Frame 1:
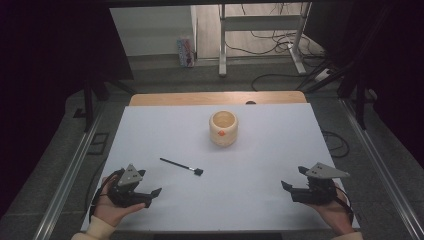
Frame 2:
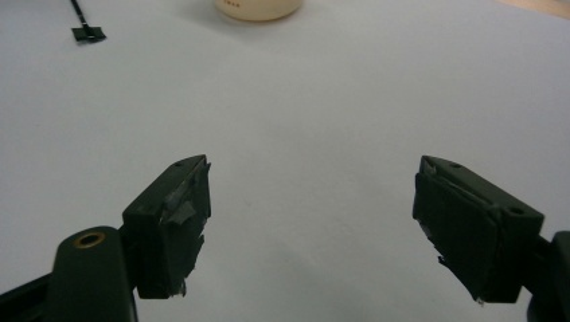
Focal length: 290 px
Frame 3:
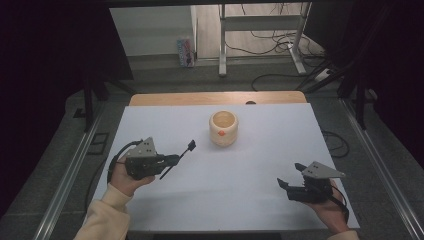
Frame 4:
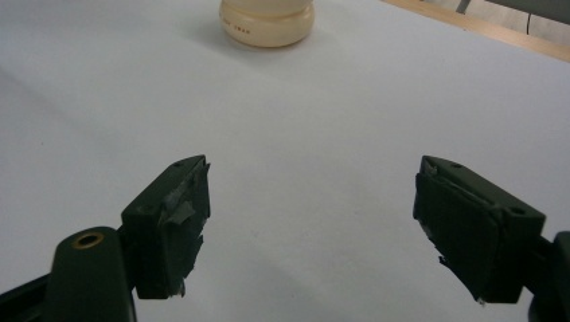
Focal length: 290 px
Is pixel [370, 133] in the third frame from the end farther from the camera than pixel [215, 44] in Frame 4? No.
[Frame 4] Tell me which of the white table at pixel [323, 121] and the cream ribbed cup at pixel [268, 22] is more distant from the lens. The cream ribbed cup.
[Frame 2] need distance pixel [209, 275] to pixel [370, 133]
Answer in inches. Approx. 5.6 inches.
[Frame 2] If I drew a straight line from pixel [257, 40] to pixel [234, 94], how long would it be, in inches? Approx. 3.0 inches.
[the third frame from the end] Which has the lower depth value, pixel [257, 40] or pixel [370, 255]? Pixel [370, 255].
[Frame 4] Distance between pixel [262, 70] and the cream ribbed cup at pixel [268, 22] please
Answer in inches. Approx. 1.8 inches.
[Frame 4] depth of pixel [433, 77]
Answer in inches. Approx. 11.3 inches.
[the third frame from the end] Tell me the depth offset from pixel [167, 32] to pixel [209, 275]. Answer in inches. Approx. -5.1 inches.
